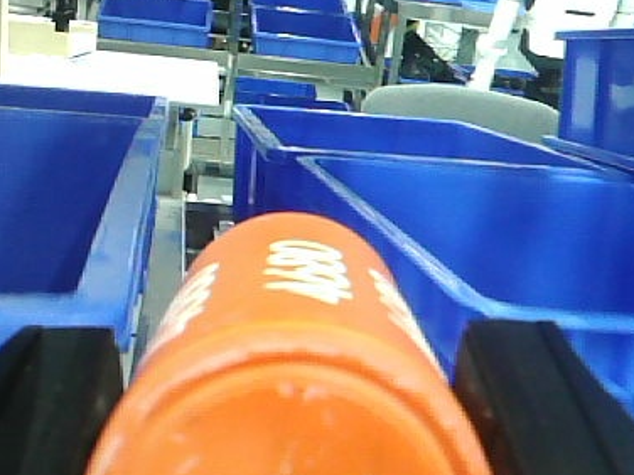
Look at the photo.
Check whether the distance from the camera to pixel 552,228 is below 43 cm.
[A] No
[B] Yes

[A]

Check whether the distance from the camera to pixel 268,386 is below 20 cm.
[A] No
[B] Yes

[B]

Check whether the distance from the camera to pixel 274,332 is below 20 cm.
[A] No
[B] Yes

[B]

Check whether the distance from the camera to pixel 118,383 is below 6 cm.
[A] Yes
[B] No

[B]

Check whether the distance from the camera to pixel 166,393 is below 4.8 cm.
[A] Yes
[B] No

[B]

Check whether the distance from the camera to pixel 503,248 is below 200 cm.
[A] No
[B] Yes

[B]

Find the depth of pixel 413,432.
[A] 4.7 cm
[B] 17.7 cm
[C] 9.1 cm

[C]

